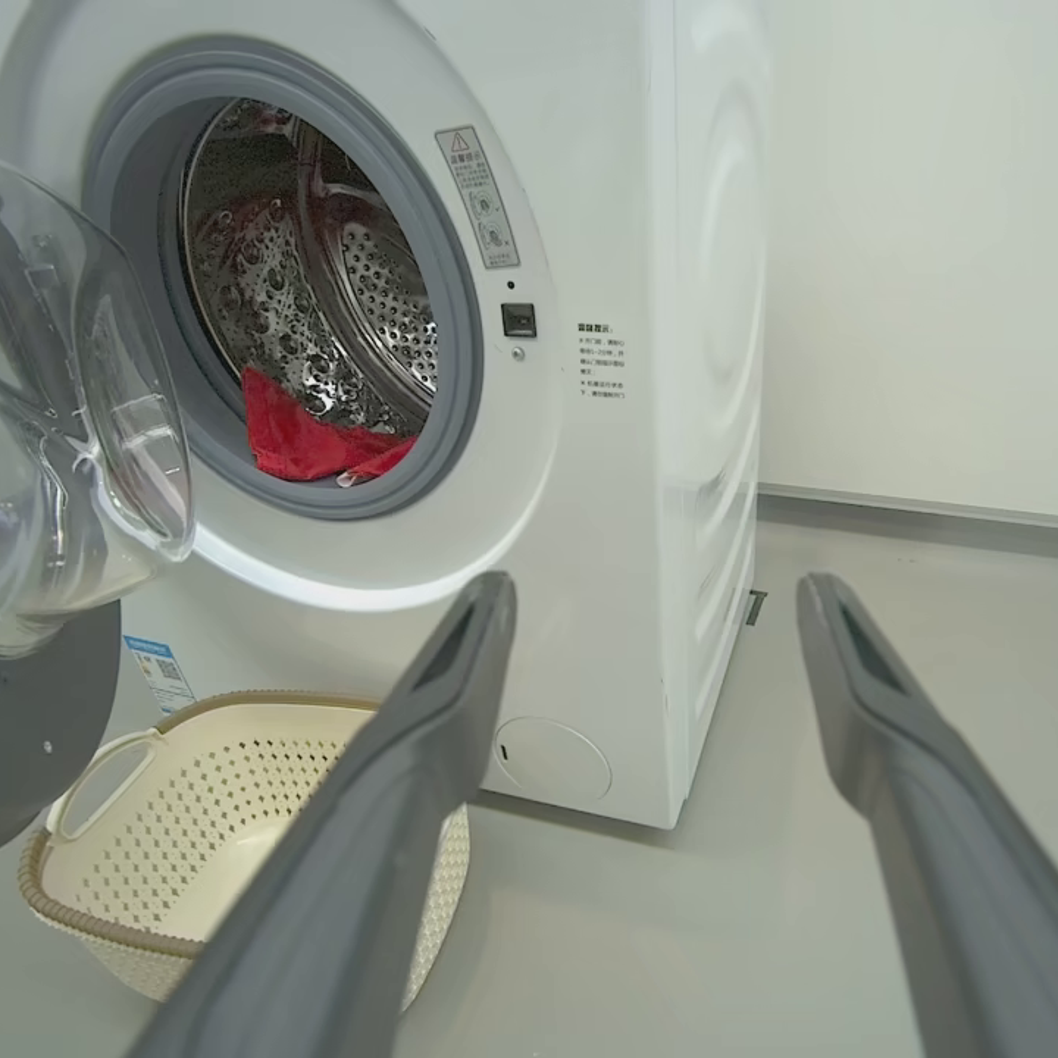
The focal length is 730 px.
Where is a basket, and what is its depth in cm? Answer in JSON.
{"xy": [130, 880], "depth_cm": 55.9}
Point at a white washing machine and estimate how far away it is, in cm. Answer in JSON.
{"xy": [628, 443], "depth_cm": 45.8}
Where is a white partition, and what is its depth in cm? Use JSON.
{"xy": [1041, 250], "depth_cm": 83.2}
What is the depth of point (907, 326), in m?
0.916
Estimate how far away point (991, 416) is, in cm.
94.8
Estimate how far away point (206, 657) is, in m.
0.706
